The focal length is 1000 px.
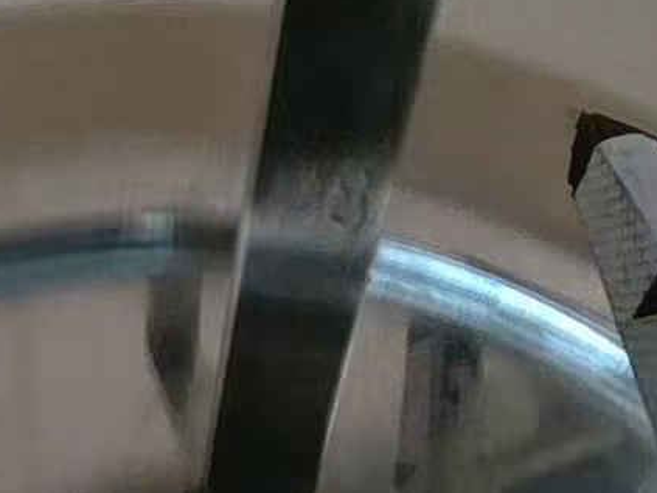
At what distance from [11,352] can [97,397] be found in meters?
0.014

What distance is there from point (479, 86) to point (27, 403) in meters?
0.096

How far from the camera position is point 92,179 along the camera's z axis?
14.0cm

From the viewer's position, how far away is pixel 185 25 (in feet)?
0.528

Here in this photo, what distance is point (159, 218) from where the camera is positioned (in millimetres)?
141

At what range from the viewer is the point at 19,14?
15.6 centimetres

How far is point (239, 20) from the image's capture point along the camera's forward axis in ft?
0.542

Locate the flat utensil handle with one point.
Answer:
[345,100]

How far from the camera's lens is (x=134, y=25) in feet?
0.521

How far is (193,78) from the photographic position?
0.509ft

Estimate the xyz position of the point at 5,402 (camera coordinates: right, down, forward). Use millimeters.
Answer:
(-44, 21, 134)

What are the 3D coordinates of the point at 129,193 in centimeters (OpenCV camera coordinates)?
(-2.9, -0.8, 14.0)

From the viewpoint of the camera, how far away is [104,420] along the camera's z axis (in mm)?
135
